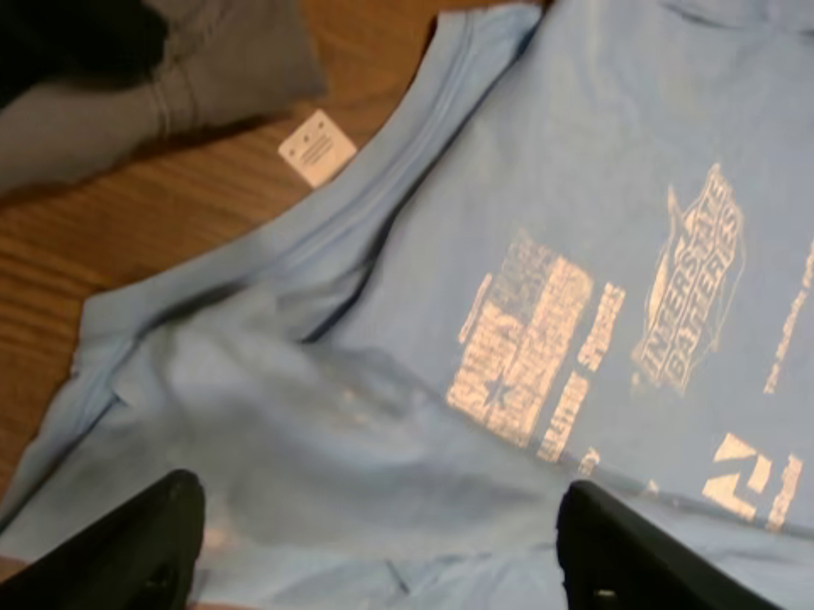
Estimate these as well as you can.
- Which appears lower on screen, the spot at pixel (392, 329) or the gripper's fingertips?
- The gripper's fingertips.
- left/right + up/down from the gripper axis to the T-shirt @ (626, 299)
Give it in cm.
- 12.2 centimeters right / 4.6 centimeters down.
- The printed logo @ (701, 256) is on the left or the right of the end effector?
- Right.
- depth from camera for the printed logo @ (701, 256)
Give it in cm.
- About 29.2 centimeters.
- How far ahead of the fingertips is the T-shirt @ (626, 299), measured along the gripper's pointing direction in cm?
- About 18.0 centimeters.
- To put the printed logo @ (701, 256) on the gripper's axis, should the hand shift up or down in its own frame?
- Down.
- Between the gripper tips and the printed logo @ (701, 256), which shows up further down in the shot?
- The gripper tips.
